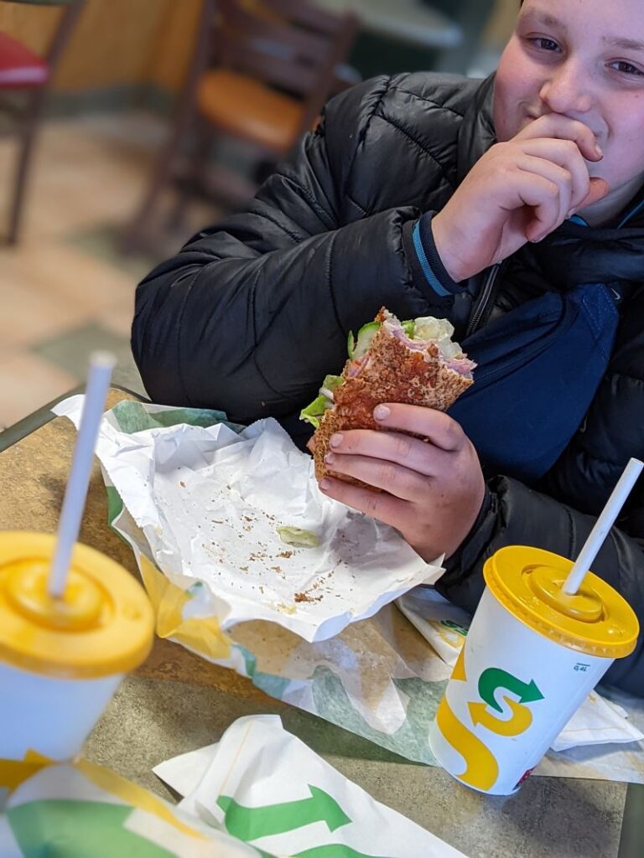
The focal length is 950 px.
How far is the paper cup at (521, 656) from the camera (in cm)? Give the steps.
Endpoints: (570, 560), (495, 796)
Real size ≈ 21.3 cm
Apparent size = sqrt((570 - 495)^2 + (796 - 560)^2) = 248 px
Distance from the camera = focal length * real size / apparent size = 950 * 21.3 / 248 = 81.6 cm
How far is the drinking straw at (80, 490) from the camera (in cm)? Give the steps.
Endpoints: (103, 353), (52, 597)
Real size ≈ 14.0 cm
Apparent size = sqrt((103 - 52)^2 + (597 - 353)^2) = 249 px
Distance from the camera = focal length * real size / apparent size = 950 * 14.0 / 249 = 53.4 cm
